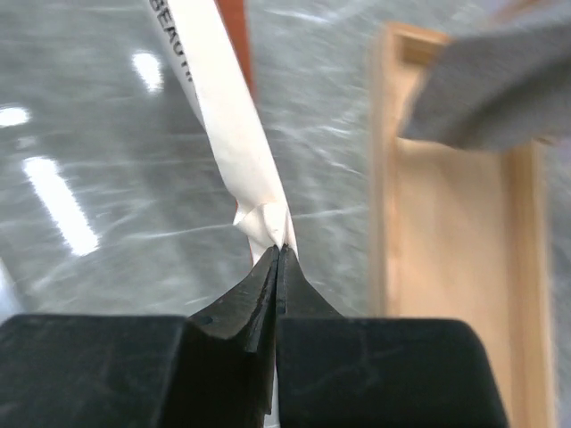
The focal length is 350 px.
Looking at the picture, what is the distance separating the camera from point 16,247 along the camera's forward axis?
13.32 inches

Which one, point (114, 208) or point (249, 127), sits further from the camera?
point (114, 208)

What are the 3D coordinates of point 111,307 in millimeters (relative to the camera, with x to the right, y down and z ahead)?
(-185, 97, 355)

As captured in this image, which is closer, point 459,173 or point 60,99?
point 60,99

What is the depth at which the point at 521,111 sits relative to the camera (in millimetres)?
274

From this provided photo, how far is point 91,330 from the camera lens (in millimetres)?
33

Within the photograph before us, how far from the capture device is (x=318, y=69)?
447 millimetres

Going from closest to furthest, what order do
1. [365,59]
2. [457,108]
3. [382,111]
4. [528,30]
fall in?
1. [528,30]
2. [457,108]
3. [382,111]
4. [365,59]

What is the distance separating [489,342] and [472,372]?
0.521 metres

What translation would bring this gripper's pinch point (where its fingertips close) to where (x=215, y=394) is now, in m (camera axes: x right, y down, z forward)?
(-0.005, 0.006, -0.102)

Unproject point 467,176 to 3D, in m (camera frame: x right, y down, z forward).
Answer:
(0.242, -0.050, 0.481)

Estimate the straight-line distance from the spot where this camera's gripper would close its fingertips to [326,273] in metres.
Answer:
0.281

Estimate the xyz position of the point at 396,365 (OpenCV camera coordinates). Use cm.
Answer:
(0.9, 1.4, 3.1)

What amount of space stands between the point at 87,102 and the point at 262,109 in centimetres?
18.9

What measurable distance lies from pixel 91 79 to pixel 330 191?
29.4cm

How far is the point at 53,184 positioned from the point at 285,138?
9.98 inches

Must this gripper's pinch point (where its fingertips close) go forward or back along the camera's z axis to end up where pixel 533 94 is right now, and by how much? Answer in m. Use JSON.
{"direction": "forward", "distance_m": 0.112}

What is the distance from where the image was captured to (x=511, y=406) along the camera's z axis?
0.453 metres

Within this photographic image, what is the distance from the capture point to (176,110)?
1.291ft

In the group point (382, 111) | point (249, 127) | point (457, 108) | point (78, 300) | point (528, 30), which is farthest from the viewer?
point (382, 111)

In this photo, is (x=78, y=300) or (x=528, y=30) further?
(x=78, y=300)

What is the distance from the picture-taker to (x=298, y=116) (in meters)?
0.432

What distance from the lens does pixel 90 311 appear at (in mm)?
349

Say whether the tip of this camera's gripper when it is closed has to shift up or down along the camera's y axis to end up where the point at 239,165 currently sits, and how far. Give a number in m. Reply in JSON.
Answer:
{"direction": "up", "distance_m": 0.038}

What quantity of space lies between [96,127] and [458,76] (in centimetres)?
35.2

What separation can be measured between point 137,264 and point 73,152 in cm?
13.4

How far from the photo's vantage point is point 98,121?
1.215 ft
